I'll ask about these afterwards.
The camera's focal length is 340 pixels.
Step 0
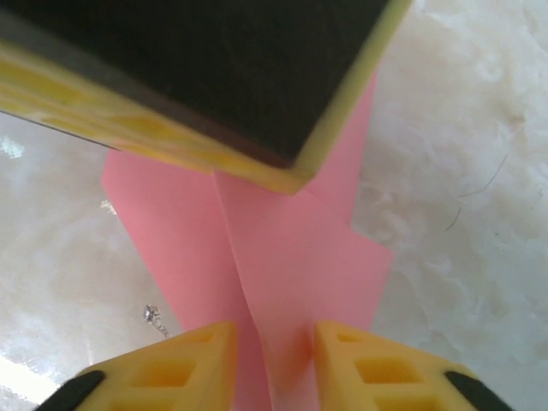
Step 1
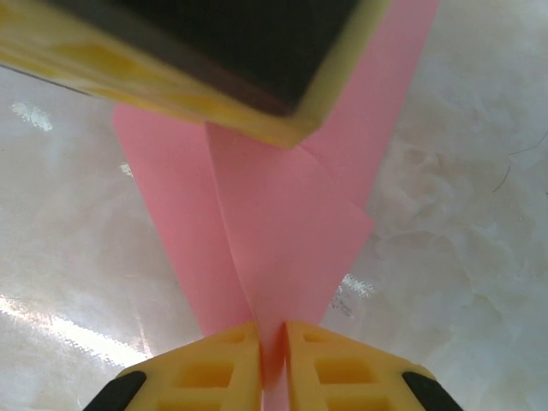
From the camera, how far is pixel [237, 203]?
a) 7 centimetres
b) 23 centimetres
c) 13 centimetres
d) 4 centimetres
c) 13 centimetres
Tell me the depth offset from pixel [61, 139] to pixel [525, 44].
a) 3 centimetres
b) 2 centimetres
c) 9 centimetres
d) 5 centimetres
a) 3 centimetres
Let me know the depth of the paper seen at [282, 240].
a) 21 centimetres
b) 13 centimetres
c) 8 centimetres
b) 13 centimetres
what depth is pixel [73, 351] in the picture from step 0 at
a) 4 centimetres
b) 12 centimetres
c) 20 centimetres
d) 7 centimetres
b) 12 centimetres
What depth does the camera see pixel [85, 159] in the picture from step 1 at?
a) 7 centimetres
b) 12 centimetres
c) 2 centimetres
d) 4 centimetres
b) 12 centimetres
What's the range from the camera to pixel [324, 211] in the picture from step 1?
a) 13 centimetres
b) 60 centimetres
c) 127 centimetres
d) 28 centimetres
a) 13 centimetres
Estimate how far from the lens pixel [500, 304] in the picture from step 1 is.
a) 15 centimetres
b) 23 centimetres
a) 15 centimetres
